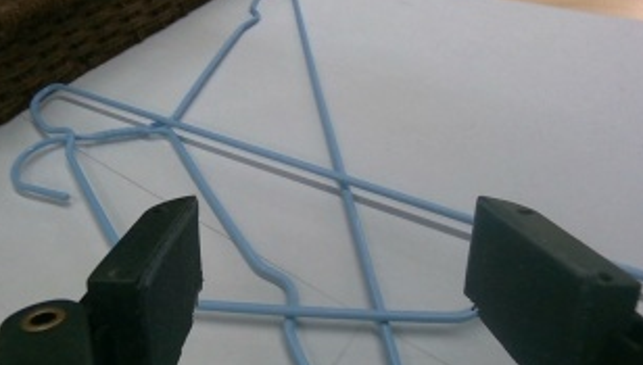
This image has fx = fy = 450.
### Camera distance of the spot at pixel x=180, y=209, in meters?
0.088

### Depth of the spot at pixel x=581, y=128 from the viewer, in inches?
10.2

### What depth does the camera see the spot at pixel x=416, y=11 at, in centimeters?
37.2

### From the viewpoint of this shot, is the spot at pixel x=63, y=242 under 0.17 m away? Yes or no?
no

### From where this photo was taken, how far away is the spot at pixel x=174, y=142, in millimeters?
279

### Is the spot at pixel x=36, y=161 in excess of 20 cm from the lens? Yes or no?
yes

